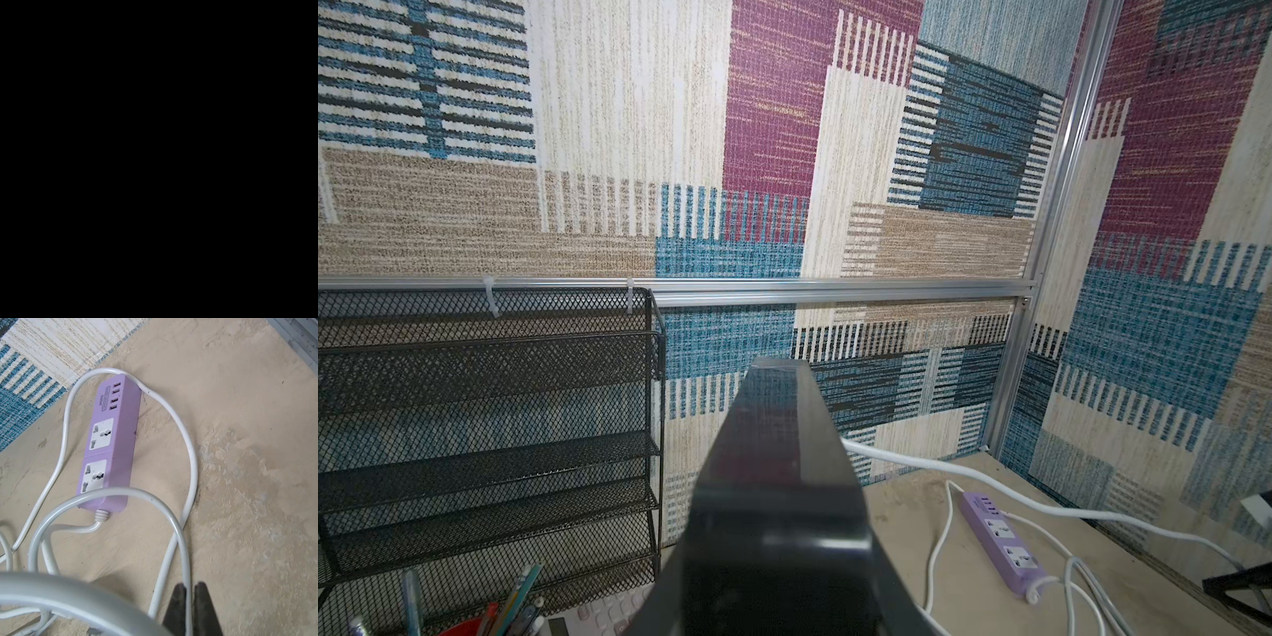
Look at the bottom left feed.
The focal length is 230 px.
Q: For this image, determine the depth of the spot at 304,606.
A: Depth: 14.7 cm.
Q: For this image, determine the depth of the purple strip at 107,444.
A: Depth: 26.9 cm.
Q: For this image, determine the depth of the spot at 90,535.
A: Depth: 28.7 cm.
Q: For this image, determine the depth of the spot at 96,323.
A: Depth: 37.2 cm.
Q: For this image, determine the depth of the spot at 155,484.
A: Depth: 25.2 cm.
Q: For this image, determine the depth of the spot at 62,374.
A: Depth: 43.1 cm.
